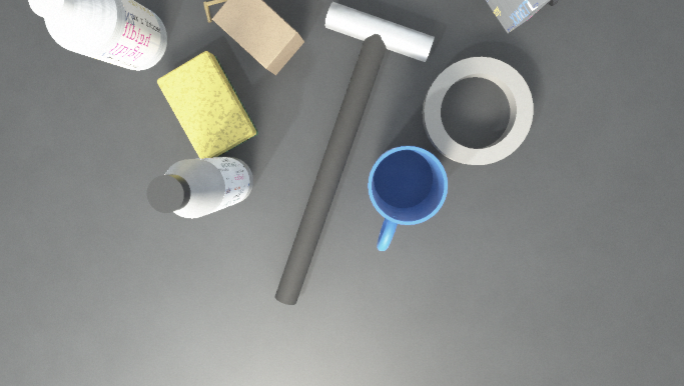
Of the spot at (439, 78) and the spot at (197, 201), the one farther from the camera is the spot at (439, 78).
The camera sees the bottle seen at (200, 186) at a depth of 39.1 centimetres.
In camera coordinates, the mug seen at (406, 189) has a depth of 49.9 centimetres.
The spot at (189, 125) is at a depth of 49.1 centimetres.
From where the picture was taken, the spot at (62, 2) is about 37.5 centimetres away.
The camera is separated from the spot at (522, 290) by 50.3 centimetres.
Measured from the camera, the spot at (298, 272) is 49.8 centimetres away.
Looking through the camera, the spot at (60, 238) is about 54.4 centimetres away.
